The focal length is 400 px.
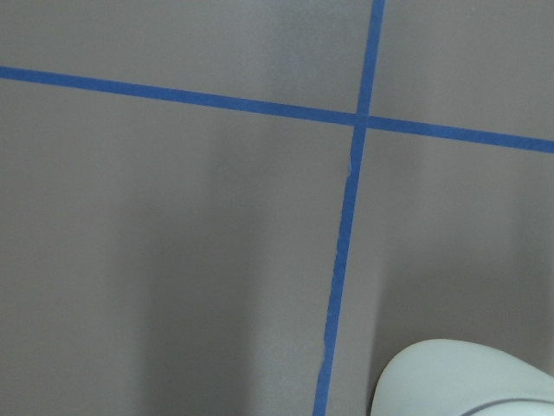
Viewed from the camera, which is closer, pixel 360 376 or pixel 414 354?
pixel 414 354

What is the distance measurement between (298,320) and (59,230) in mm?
208

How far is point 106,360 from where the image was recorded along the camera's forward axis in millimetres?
325

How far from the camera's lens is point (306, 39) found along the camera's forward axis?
327 mm

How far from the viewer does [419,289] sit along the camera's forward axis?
0.322m

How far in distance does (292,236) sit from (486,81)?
0.659ft

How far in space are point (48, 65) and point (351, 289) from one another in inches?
12.18

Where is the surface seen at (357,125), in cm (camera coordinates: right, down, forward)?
(6.4, -6.6, 32.6)

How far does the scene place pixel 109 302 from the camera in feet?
1.070

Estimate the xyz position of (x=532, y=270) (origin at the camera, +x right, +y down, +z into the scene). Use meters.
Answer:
(0.205, 0.052, 0.321)

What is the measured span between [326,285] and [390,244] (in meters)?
0.061

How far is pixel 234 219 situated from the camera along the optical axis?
326 millimetres

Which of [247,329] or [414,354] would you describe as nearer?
[414,354]

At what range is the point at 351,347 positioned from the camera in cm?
32.3

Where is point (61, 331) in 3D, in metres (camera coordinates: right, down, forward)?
(-0.177, 0.102, 0.326)

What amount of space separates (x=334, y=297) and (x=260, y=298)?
2.37 inches

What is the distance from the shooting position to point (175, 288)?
325mm

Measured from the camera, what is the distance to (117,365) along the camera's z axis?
325 mm

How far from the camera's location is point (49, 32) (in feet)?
1.085

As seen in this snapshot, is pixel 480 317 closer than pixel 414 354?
No

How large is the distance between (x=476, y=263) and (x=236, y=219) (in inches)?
7.74
